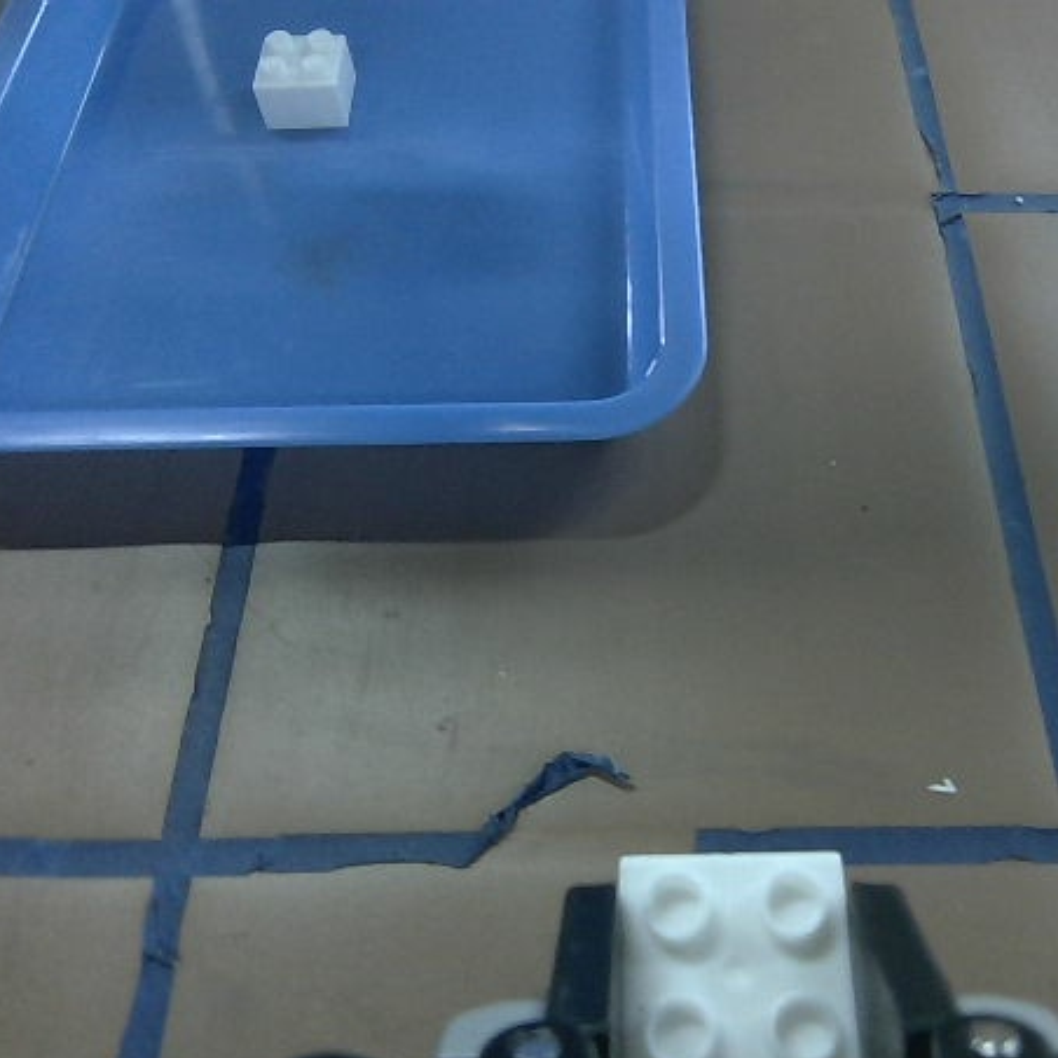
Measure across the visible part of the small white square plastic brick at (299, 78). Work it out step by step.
Real span ≈ 3.7 cm
Edge pixels: (256, 78), (354, 78)
Span in the image = 354 - 256 = 98 px
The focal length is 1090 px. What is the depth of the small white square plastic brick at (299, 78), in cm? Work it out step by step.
Depth = focal length × real span / span in the image = 1090 × 3.7 / 98 = 41.2 cm
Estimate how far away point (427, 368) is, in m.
0.37
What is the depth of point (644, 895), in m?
0.15
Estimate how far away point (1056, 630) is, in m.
0.32
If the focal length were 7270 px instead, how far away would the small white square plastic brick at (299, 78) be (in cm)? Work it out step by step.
Depth = focal length × real span / span in the image = 7270 × 3.7 / 98 = 274.5 cm
